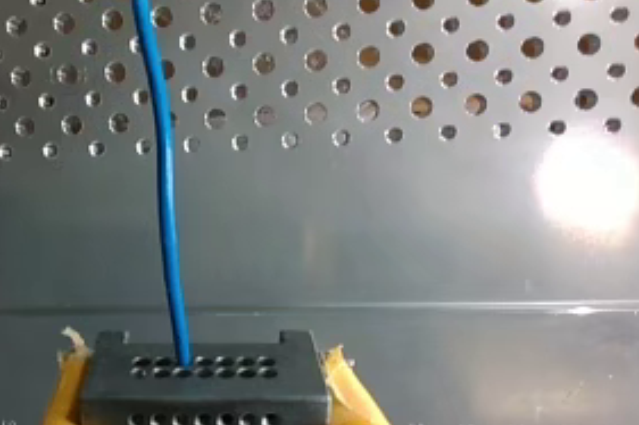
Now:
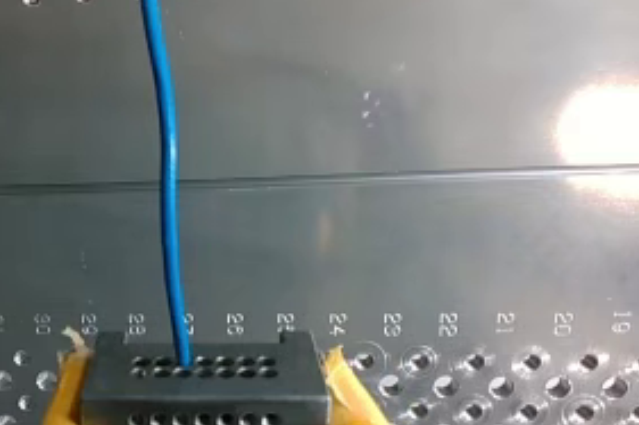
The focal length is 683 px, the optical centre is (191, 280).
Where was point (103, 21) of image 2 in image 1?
[112, 171]
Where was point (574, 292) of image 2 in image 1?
[524, 410]
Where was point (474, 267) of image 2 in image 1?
[436, 386]
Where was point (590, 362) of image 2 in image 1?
out of view
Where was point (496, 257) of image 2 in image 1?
[456, 379]
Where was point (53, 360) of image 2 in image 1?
out of view
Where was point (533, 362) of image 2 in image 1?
out of view
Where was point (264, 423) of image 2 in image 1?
moved
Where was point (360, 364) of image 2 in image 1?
out of view
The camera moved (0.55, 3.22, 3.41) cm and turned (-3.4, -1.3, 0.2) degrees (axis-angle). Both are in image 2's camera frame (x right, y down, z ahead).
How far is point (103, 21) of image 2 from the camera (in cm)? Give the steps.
Match in image 1: (112, 171)
Lens distortion: small
Corrected for the turn = (112, 171) rotated by (3.4, 1.3, -0.2) degrees = (126, 130)
Disparity in y = 130 − 21 = 109 px
Pixels from centre = 130 − 280 = -150 px
Depth = (focal length × move down − pixels from centre × move ahead) ÷ disparity = (683 × 3.22 − (-150) × 3.41) ÷ 109 = (2199.26 − (-511.5)) ÷ 109 = 2710.76 ÷ 109 = 24.9 cm
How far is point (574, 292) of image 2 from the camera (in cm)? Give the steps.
Match in image 1: (524, 410)
Lens distortion: small
Corrected for the turn = (524, 410) rotated by (3.4, 1.3, -0.2) degrees = (541, 368)
Disparity in y = 368 − 292 = 76 px
Pixels from centre = 368 − 280 = 88 px
Depth = (focal length × move down − pixels from centre × move ahead) ÷ disparity = (683 × 3.22 − 88 × 3.41) ÷ 76 = (2199.26 − 300.08) ÷ 76 = 1899.18 ÷ 76 = 25.0 cm
